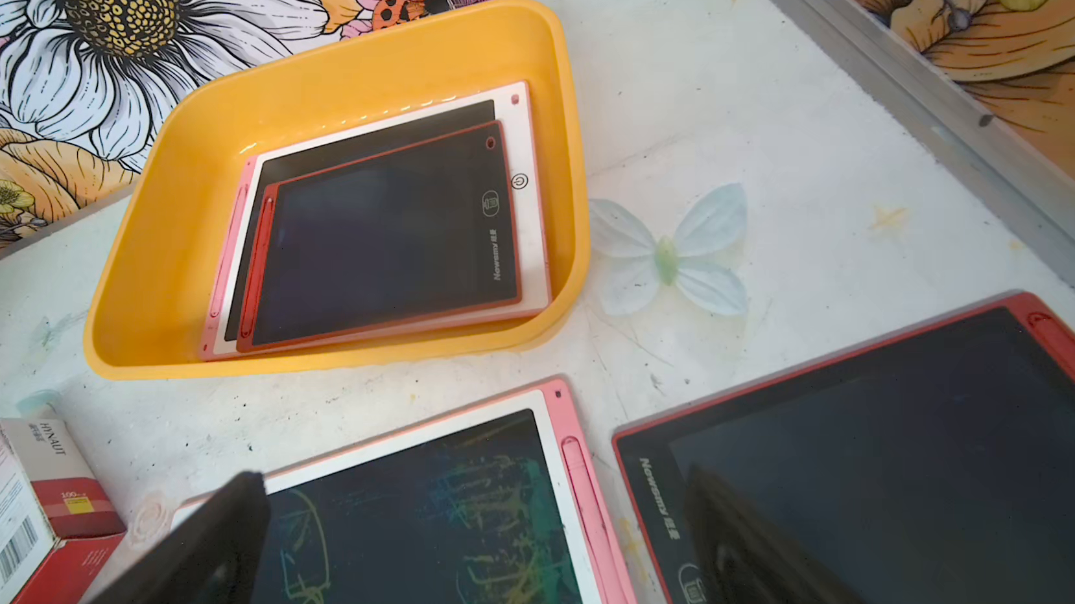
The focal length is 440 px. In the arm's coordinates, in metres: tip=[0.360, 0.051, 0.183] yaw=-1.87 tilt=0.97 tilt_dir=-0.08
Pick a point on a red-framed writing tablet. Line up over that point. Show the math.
Red-framed writing tablet: pixel (378, 232)
Going straight down, the gripper lands at: (570, 484)
Offset right in the picture: about -0.136 m
Offset up in the picture: about 0.165 m
Picture right, in the arm's axes = (cos(yaw), sin(yaw)) = (cos(-1.87), sin(-1.87)) = (-0.295, -0.956)
Picture up, in the arm's axes = (-sin(yaw), cos(yaw)) = (0.956, -0.295)
Move = offset right * picture right + offset up * picture up = -0.136 * (-0.295, -0.956) + 0.165 * (0.956, -0.295) = (0.198, 0.081) m
Goal = tip + move = (0.360, 0.051) + (0.198, 0.081) = (0.558, 0.132) m
Length of the move = sqrt(0.198^2 + 0.081^2) = 0.214 m
Lined up to begin with (within 0.02 m)? 0.214 >= 0.02, so no
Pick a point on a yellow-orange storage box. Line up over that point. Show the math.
Yellow-orange storage box: pixel (148, 266)
Going straight down, the gripper lands at: (570, 484)
Offset right in the picture: about -0.317 m
Offset up in the picture: about 0.142 m
Picture right, in the arm's axes = (cos(yaw), sin(yaw)) = (cos(-1.87), sin(-1.87)) = (-0.295, -0.956)
Picture up, in the arm's axes = (-sin(yaw), cos(yaw)) = (0.956, -0.295)
Move = offset right * picture right + offset up * picture up = -0.317 * (-0.295, -0.956) + 0.142 * (0.956, -0.295) = (0.229, 0.261) m
Goal = tip + move = (0.360, 0.051) + (0.229, 0.261) = (0.589, 0.312) m
Length of the move = sqrt(0.229^2 + 0.261^2) = 0.347 m
Lined up to begin with (within 0.02 m)? 0.347 >= 0.02, so no
